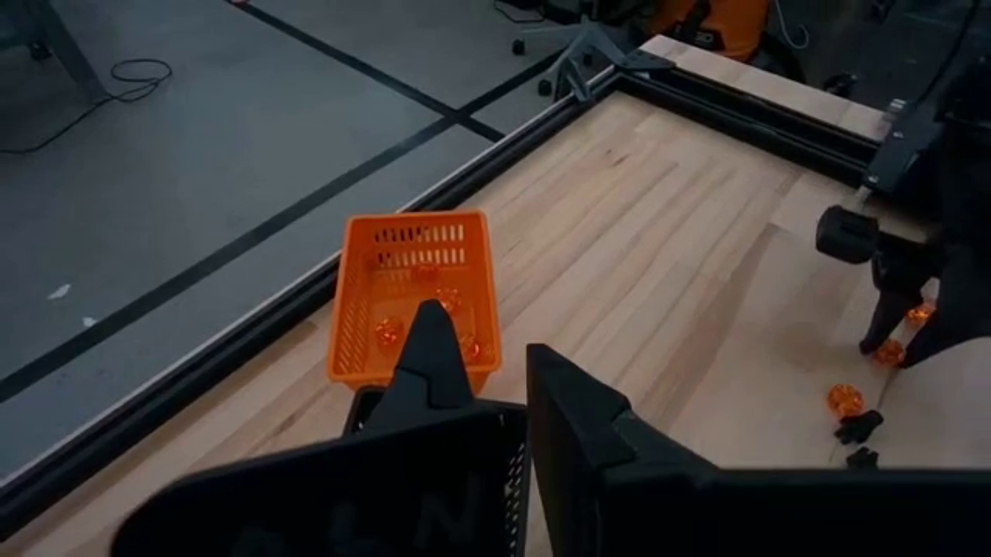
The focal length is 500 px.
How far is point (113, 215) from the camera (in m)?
1.720
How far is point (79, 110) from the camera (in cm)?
213.2
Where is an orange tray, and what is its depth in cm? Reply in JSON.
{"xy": [414, 254], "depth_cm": 44.2}
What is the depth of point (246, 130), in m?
2.074
